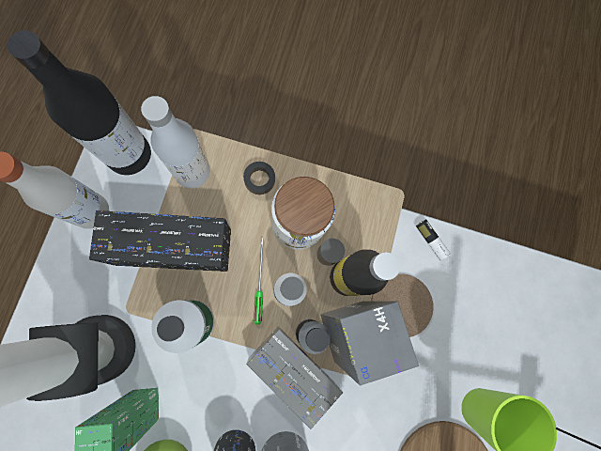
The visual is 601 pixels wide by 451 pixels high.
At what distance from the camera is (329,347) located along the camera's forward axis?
0.664 m

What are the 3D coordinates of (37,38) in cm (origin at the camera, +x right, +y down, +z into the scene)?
(-25.4, -18.0, 40.4)

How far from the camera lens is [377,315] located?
48.7 centimetres

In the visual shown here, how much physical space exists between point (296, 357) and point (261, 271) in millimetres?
150

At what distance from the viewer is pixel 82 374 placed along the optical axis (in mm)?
498

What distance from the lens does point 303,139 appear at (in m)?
1.432

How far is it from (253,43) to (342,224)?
1.037m

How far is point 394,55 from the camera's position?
59.61 inches

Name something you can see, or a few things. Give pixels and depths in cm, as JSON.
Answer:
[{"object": "cup", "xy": [512, 422], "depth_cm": 49.2}, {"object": "coaster", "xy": [409, 301], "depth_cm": 68.3}]

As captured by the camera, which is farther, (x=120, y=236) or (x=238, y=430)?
(x=238, y=430)

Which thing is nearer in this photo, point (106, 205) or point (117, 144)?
point (117, 144)

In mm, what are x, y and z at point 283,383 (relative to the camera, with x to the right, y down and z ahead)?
(-24, 220, 582)

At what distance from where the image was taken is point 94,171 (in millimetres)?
688

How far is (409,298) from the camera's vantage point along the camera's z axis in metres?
0.683

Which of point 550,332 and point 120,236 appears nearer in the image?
point 120,236

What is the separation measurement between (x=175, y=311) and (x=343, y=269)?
0.225 metres

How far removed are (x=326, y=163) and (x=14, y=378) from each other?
3.781 ft

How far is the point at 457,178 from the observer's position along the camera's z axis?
4.749 feet
